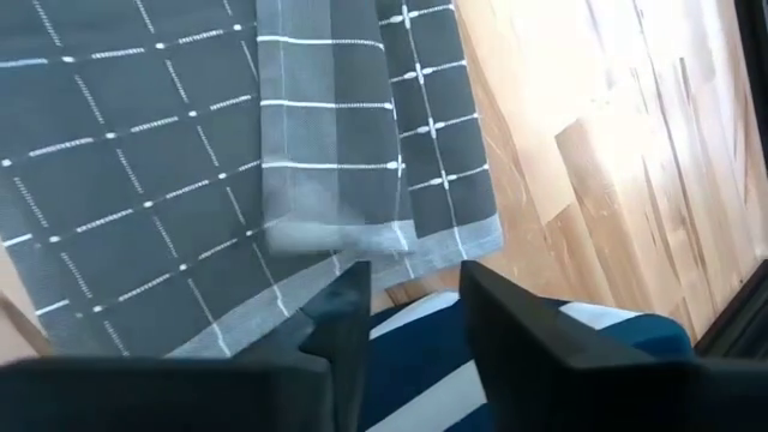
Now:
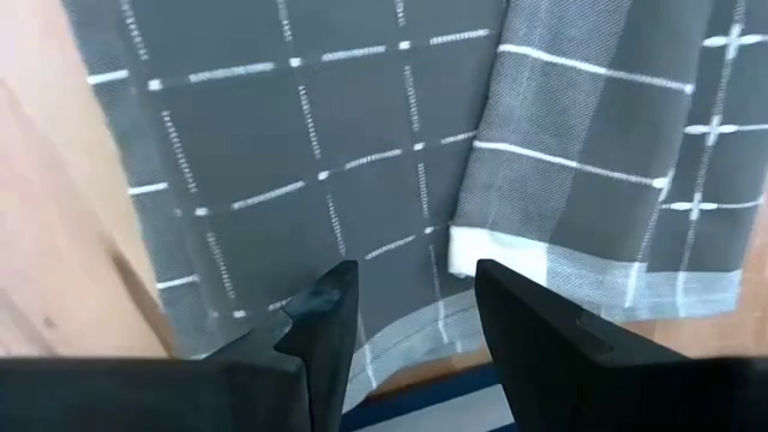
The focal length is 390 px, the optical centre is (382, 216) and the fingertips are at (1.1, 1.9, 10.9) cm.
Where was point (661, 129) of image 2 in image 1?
[381, 132]
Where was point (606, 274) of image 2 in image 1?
[380, 234]
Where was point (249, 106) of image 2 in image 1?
[81, 167]
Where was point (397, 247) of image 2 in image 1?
[224, 248]
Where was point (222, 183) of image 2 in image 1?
[67, 216]
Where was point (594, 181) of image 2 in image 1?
[354, 174]
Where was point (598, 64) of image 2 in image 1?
[328, 102]
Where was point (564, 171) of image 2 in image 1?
[330, 171]
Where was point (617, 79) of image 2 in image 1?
[343, 109]
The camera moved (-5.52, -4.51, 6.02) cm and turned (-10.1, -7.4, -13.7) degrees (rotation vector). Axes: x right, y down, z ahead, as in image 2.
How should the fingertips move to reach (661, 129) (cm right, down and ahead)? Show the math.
Match in image 1: (381, 132)
Lens distortion: small
Corrected for the turn = (381, 132) rotated by (10.1, 7.4, 13.7) degrees = (463, 64)
Shift in x = 463 - 661 = -198 px
Pixels from centre = 463 - 382 = 81 px
Depth = (focal length * move right - pixels from centre * move ahead) / shift = (390 * (-5.52) - 81 * 6.02) / (-198) = (-2152.8 - 487.62) / (-198) = -2640.42 / (-198) = 13.3 cm
Right of the camera = (x - centre x) * depth / focal length = (661 - 382) * 13.3 / 390 = 9.5 cm
Down from the camera = (y - centre y) * depth / focal length = (129 - 216) * 13.3 / 390 = -3.0 cm
Offset = (right, down, depth) - fingertips = (9.5, -3.0, 13.3) - (1.1, 1.9, 10.9) = (8.4, -4.9, 2.4) cm
Is that point where the fingertips would close? no
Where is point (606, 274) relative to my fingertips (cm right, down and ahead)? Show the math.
Match in image 1: (380, 234)
Lens distortion: small
Corrected for the turn = (380, 234) rotated by (10.1, 7.4, 13.7) degrees = (434, 170)
Shift in x = 434 - 606 = -172 px
Pixels from centre = 434 - 382 = 52 px
Depth = (focal length * move right - pixels from centre * move ahead) / shift = (390 * (-5.52) - 52 * 6.02) / (-172) = (-2152.8 - 313.04) / (-172) = -2465.84 / (-172) = 14.3 cm
Right of the camera = (x - centre x) * depth / focal length = (606 - 382) * 14.3 / 390 = 8.2 cm
Down from the camera = (y - centre y) * depth / focal length = (274 - 216) * 14.3 / 390 = 2.1 cm
Offset = (right, down, depth) - fingertips = (8.2, 2.1, 14.3) - (1.1, 1.9, 10.9) = (7.1, 0.2, 3.4) cm
Is that point where the fingertips would close? no
